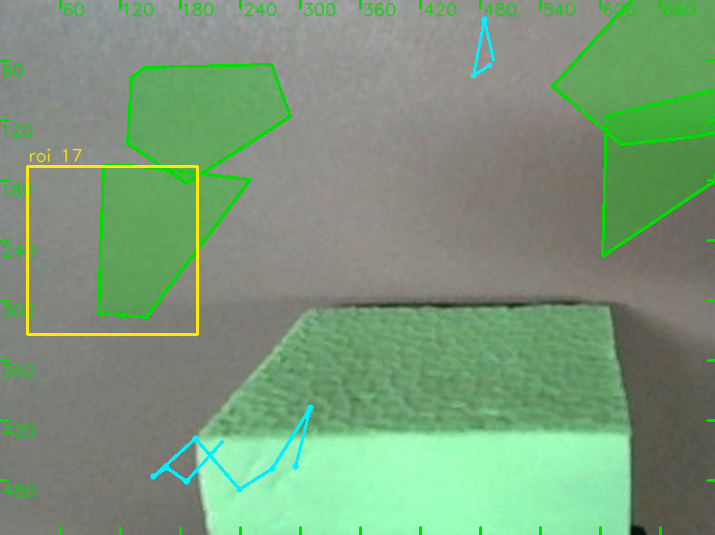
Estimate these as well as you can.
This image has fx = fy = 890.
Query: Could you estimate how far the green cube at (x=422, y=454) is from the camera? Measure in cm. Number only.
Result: 12.0
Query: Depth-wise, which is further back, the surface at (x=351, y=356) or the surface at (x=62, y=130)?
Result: surface at (x=62, y=130)
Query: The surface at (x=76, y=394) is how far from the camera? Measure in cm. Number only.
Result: 20.8
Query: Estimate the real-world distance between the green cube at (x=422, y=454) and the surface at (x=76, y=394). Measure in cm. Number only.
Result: 11.3
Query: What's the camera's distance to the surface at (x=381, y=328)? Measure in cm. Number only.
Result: 17.0
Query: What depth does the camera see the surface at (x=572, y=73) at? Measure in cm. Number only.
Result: 16.8
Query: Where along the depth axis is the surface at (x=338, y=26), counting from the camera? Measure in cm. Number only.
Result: 17.7
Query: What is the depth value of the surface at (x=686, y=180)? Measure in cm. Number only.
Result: 16.6
